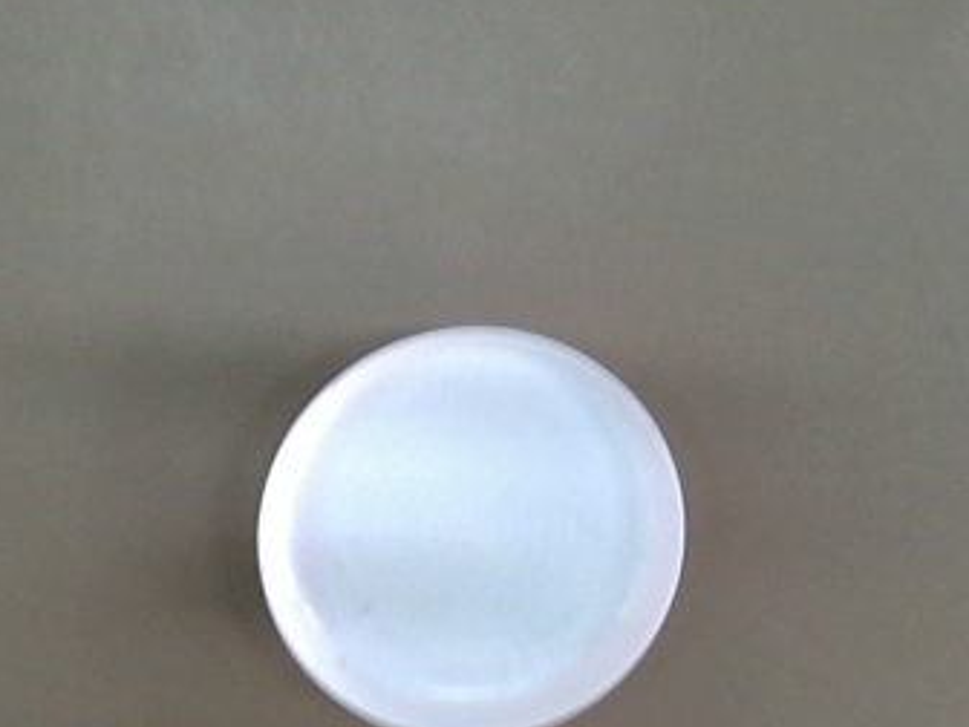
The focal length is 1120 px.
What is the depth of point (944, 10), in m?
0.463
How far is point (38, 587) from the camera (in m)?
0.509
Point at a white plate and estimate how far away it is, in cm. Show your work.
Pixel: (471, 526)
Edge pixels: (322, 685), (622, 386)
Size in pixels = √((622 − 322)² + (685 − 386)²) = 424 px
Actual size ≈ 18.8 cm
Distance = focal length × actual size / size in pixels = 1120 × 18.8 / 424 = 49.7 cm
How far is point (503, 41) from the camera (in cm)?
46.5
